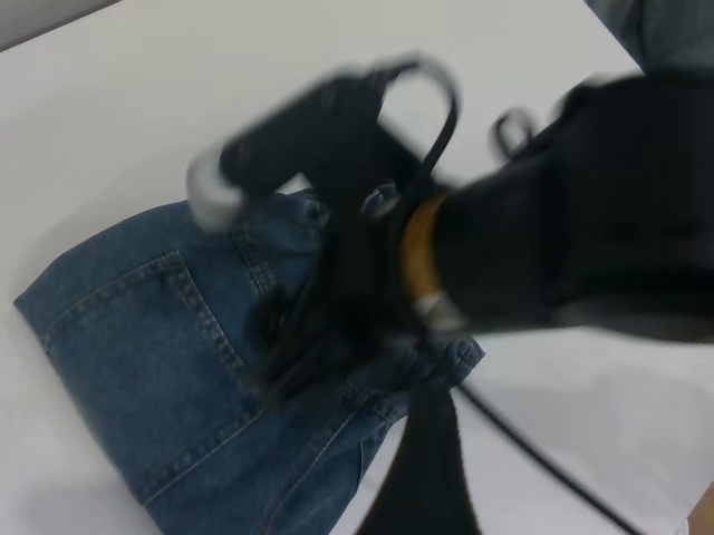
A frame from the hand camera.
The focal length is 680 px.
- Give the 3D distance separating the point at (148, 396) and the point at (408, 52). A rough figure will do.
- Approx. 349mm
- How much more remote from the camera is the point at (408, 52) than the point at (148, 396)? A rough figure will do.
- Approx. 185mm
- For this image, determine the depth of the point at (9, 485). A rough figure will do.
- Approx. 381mm
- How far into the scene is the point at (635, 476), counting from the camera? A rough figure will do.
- Approx. 497mm
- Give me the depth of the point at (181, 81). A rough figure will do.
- Approx. 495mm
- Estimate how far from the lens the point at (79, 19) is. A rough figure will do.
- Approx. 484mm
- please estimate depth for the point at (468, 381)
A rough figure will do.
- Approx. 481mm
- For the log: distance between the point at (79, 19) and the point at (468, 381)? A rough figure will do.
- Approx. 373mm
